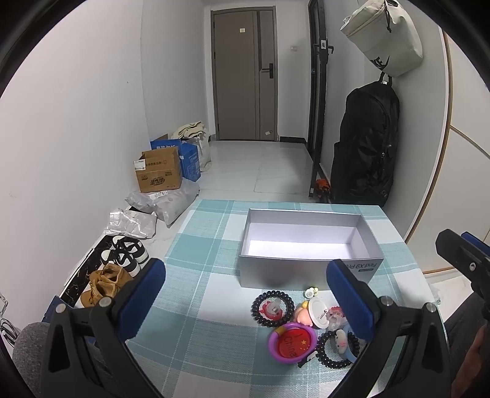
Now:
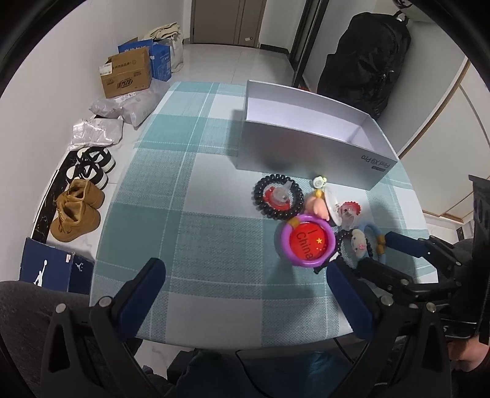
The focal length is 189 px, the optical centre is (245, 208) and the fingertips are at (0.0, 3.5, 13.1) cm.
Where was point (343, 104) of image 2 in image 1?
[336, 213]
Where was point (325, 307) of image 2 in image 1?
[306, 392]
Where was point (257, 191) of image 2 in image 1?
[254, 306]
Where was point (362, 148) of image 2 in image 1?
[345, 259]
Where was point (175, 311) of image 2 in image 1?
[184, 383]
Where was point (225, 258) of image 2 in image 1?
[226, 354]
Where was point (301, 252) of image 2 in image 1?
[286, 352]
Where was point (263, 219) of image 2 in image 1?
[258, 326]
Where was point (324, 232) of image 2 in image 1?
[309, 335]
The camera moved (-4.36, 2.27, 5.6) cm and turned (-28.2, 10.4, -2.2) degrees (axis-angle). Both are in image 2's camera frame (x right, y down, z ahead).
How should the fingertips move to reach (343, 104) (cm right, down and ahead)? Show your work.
In image 1: (336, 213)
Lens distortion: too large to triangulate
Depth by eye ≈ 20.5 cm
Right of the camera ≈ 13.5 cm
Down from the camera ≈ -14.3 cm
Offset = (right, down, depth) - fingertips = (13.5, -14.3, 20.5) - (0.0, 3.5, 13.1) = (13.5, -17.8, 7.4) cm
If I closed now, would that point be between the fingertips? no
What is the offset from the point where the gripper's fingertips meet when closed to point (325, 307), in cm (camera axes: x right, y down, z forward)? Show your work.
In image 1: (306, 392)
Lens distortion: too large to triangulate
Depth by eye ≈ 14.0 cm
Right of the camera ≈ 7.1 cm
Down from the camera ≈ 8.8 cm
Offset = (right, down, depth) - fingertips = (7.1, 8.8, 14.0) - (0.0, 3.5, 13.1) = (7.1, 5.3, 0.9) cm
If I closed now, would that point be between the fingertips? no
